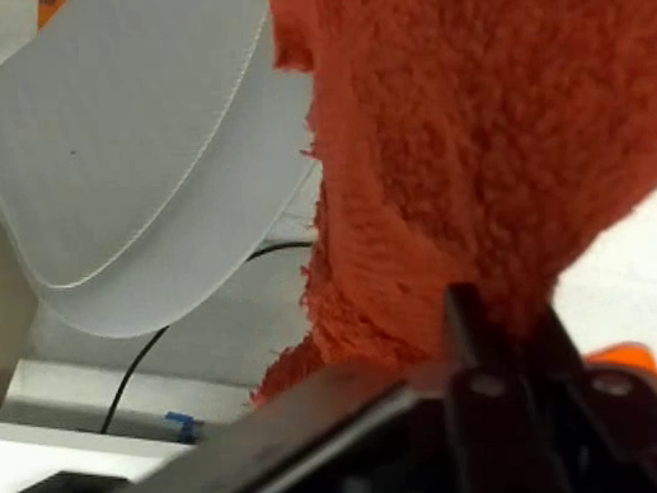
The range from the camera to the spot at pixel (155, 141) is 47 cm.
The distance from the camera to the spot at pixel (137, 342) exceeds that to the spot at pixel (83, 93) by 110 cm.
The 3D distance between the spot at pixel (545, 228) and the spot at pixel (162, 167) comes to 34 cm.
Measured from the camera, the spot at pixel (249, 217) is 42 cm away.
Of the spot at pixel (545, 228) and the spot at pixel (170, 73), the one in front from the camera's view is the spot at pixel (545, 228).
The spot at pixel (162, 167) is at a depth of 46 cm.
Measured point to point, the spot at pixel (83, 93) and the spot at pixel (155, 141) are 10 cm apart.
